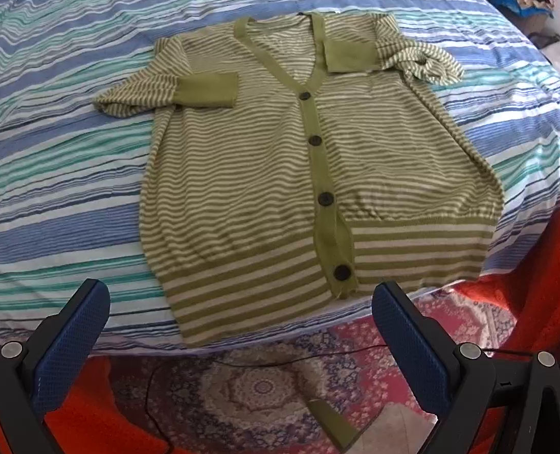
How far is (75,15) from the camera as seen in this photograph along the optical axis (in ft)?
1.807

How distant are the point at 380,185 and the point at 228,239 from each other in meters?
0.175

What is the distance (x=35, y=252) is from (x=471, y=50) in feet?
2.575

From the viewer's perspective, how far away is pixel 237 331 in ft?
0.996

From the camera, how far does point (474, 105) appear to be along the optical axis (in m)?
0.396

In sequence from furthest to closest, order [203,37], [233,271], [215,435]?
[215,435] > [203,37] > [233,271]

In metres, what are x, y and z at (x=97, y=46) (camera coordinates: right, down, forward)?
(-0.366, -0.364, 0.481)

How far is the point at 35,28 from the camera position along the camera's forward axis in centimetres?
53.8

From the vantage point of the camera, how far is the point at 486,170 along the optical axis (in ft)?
1.082

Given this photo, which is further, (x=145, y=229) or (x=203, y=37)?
(x=203, y=37)

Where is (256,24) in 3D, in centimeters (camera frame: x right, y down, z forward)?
(-3.2, -35.8, 47.3)

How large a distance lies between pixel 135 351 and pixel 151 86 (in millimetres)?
361

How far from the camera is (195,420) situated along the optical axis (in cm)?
64.8

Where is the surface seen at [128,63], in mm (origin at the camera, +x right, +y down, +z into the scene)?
(-264, -287, 451)

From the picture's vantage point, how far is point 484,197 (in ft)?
1.043

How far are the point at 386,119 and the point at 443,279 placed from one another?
0.717 feet

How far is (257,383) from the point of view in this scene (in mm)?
696

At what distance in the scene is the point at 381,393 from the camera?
0.676m

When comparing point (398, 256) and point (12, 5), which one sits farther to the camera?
point (12, 5)

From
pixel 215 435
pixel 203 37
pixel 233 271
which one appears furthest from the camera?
pixel 215 435

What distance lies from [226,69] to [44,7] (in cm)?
80.5

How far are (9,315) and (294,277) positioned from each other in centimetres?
35.2
